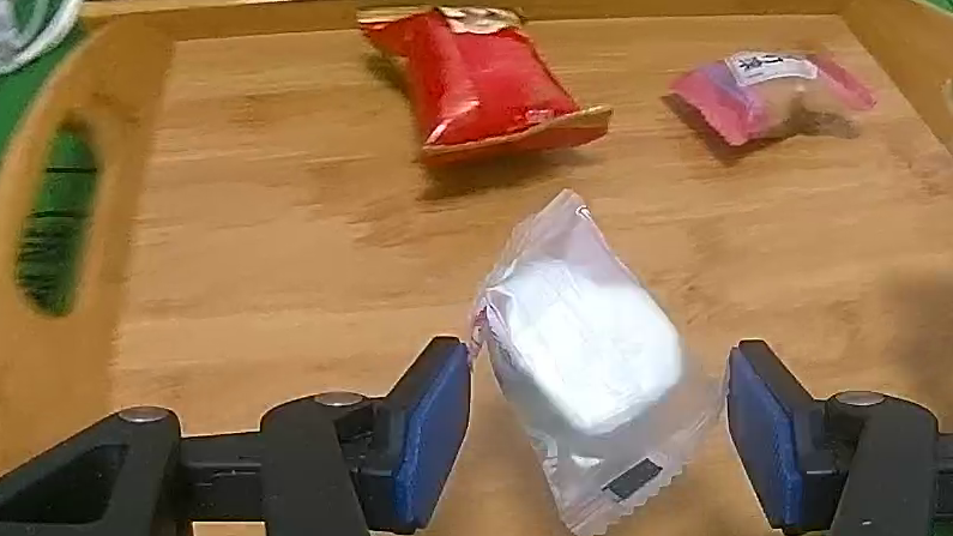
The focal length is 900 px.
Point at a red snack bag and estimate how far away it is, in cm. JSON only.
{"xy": [489, 91], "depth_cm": 27.6}
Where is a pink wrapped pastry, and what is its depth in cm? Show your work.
Location: (773, 91)
Edge pixels: (760, 51), (782, 137)
Size in the image = √((782 − 760)² + (137 − 51)²) = 89 px
Real size ≈ 3.2 cm
Distance from the camera = focal length × real size / size in the image = 900 × 3.2 / 89 = 32.4 cm
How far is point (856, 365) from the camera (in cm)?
24.5
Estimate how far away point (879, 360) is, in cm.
24.7
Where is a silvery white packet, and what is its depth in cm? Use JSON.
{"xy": [579, 359], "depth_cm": 15.1}
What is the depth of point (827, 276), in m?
0.27
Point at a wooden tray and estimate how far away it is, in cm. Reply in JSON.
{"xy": [249, 226], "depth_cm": 25.9}
